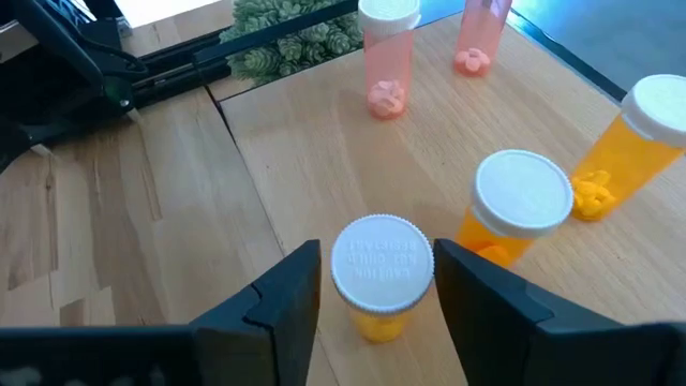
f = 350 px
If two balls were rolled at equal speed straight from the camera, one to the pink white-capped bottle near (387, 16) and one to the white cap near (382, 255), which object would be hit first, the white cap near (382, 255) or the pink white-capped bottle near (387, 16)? The white cap
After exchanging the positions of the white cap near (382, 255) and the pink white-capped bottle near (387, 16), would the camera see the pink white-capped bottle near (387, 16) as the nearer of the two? Yes
